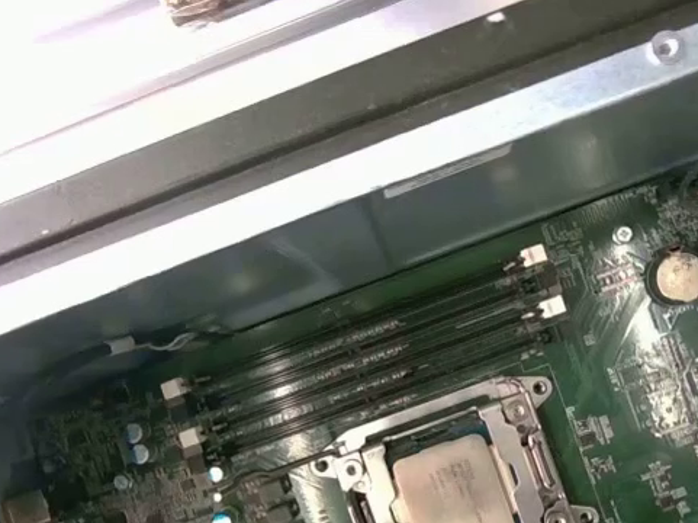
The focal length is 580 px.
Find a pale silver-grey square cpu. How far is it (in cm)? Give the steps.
Location: (449, 496)
Endpoints: (406, 512), (504, 480)
Span in pixels = sqrt((504 - 406)**2 + (512 - 480)**2) = 103 px
Real span ~ 4.0 cm
Depth = focal length * real span / span in pixels = 580 * 4.0 / 103 = 22.5 cm
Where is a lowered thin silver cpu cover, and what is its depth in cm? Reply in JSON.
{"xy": [499, 414], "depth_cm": 22.6}
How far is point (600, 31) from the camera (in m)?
0.08
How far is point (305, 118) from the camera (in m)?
0.09
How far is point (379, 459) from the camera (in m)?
0.23
